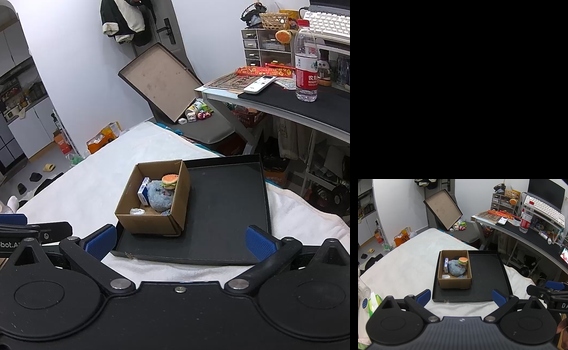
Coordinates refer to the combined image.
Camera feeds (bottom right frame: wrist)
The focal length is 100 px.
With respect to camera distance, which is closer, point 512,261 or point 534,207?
point 534,207

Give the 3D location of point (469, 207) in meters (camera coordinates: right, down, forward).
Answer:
(0.095, -0.740, 1.049)

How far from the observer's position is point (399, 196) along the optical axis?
103.0cm

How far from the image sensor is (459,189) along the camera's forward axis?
0.96m

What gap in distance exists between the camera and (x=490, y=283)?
526 mm

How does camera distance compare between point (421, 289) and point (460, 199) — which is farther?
point (460, 199)

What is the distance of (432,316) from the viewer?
0.199 feet

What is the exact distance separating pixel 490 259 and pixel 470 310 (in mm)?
370

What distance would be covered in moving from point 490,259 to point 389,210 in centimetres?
166.2

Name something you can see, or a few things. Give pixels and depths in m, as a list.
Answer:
- blue plush toy (456,269): 0.506 m
- black tray (489,286): 0.510 m
- white blanket (401,263): 0.615 m
- cardboard box (455,283): 0.448 m
- desk (532,234): 0.522 m
- toy hamburger (463,260): 0.498 m

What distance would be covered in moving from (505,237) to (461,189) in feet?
2.70

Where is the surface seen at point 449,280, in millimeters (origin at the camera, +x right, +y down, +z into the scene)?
(-56, 60, 428)

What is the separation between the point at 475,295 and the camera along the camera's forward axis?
0.48m

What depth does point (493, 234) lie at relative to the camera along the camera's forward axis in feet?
3.54

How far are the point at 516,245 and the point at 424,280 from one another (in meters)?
0.80

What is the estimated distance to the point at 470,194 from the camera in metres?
0.94

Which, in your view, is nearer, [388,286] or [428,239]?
[388,286]

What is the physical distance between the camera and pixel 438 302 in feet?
1.45
